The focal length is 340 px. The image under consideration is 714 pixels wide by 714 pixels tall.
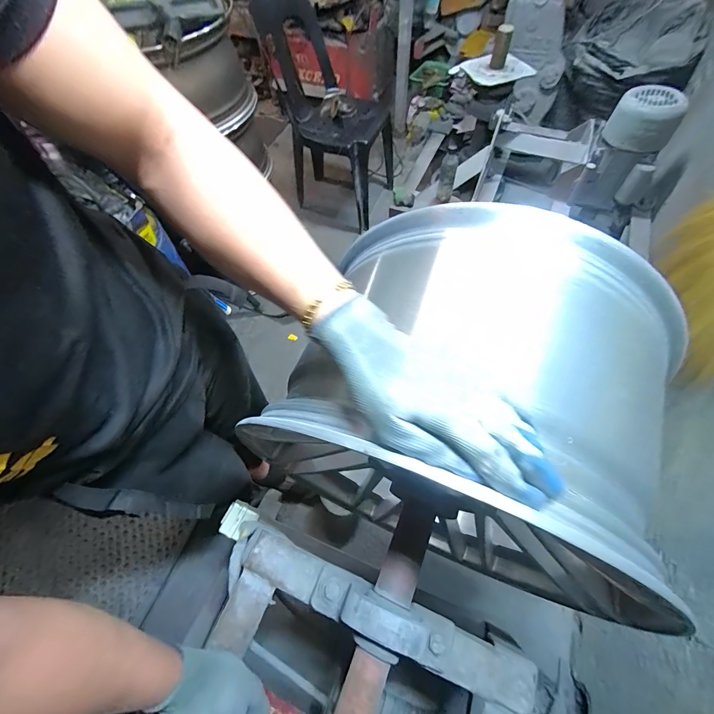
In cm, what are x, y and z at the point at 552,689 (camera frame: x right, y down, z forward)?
(44.9, 76.3, 79.2)

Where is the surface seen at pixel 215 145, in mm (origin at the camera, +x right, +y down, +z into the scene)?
(-105, -157, 256)

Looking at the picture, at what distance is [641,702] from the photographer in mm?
600

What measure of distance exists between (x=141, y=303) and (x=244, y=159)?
0.184 metres

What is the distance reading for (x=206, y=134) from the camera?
0.832ft

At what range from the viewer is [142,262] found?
14.31 inches

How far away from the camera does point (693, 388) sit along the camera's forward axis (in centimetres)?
73.1

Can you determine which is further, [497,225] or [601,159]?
[601,159]

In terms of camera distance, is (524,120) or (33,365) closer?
(33,365)

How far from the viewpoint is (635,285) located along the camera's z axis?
343 millimetres

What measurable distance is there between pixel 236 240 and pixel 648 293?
1.282 ft

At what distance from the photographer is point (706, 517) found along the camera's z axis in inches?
23.59

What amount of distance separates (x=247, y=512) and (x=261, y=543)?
11.3cm

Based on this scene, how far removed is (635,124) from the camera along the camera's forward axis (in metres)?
1.002

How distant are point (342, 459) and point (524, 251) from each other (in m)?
0.375

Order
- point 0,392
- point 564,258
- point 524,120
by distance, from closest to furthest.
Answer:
point 0,392 → point 564,258 → point 524,120

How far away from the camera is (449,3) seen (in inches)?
66.70

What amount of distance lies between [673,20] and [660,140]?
0.645 meters

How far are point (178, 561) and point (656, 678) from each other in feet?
3.487

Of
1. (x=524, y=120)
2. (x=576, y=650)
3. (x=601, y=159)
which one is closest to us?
(x=576, y=650)

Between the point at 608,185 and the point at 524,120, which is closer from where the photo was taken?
the point at 608,185

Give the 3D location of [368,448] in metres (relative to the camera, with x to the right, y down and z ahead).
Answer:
(0.008, 0.065, 0.242)

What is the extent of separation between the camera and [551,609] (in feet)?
2.869
